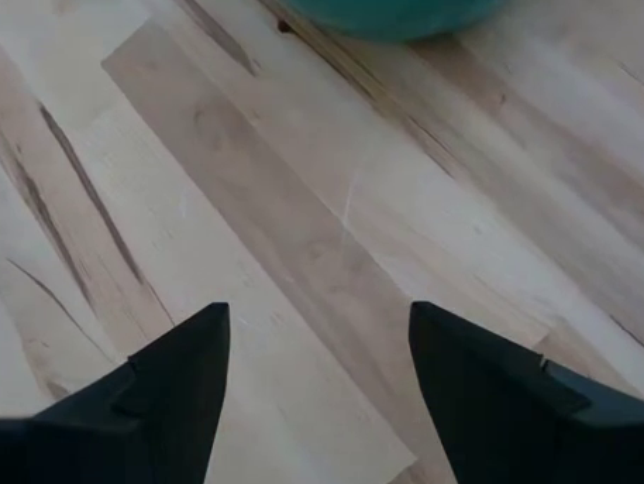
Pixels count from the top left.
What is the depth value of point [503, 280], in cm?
21.2 centimetres
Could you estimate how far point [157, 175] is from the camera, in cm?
25.0 centimetres
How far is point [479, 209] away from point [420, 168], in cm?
3.4 centimetres
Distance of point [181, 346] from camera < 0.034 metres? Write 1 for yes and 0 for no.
0
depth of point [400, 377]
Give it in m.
0.210 metres
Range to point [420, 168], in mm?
228 millimetres
